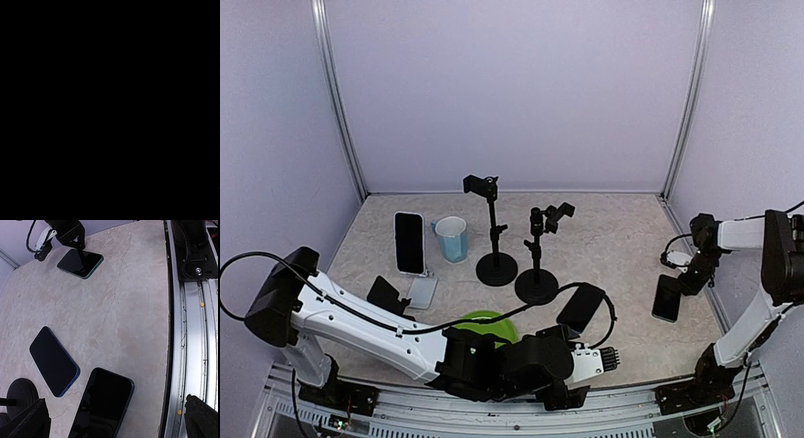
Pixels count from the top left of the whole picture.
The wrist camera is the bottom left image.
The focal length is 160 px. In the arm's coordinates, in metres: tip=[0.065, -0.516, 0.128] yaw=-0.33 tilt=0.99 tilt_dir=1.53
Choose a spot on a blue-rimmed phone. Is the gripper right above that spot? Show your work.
Blue-rimmed phone: pixel (55, 366)
Spot straight below the gripper: (153, 404)
Gap right in the picture ≈ -0.169 m
Gap up in the picture ≈ 0.068 m
Picture right, in the arm's axes = (cos(yaw), sin(yaw)) = (cos(-0.33), sin(-0.33)) = (0.946, -0.324)
Picture up, in the arm's axes = (-sin(yaw), cos(yaw)) = (0.324, 0.946)
Move = gap right × picture right + gap up × picture up = -0.169 × (0.946, -0.324) + 0.068 × (0.324, 0.946) = (-0.138, 0.119) m
Goal = tip + move = (0.065, -0.516) + (-0.138, 0.119) = (-0.073, -0.397) m
Distance to move = √((-0.138)² + 0.119²) = 0.182 m
Lined up (within 0.02 m)? 0.182 ≥ 0.02, so no
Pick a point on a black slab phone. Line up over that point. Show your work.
Black slab phone: pixel (105, 401)
Spot straight below the gripper: (153, 404)
Gap right in the picture ≈ -0.066 m
Gap up in the picture ≈ 0.007 m
Picture right, in the arm's axes = (cos(yaw), sin(yaw)) = (cos(-0.33), sin(-0.33)) = (0.946, -0.324)
Picture up, in the arm's axes = (-sin(yaw), cos(yaw)) = (0.324, 0.946)
Move = gap right × picture right + gap up × picture up = -0.066 × (0.946, -0.324) + 0.007 × (0.324, 0.946) = (-0.060, 0.028) m
Goal = tip + move = (0.065, -0.516) + (-0.060, 0.028) = (0.005, -0.488) m
Distance to move = √((-0.060)² + 0.028²) = 0.066 m
Already lined up (within 0.02 m)? 0.066 ≥ 0.02, so no
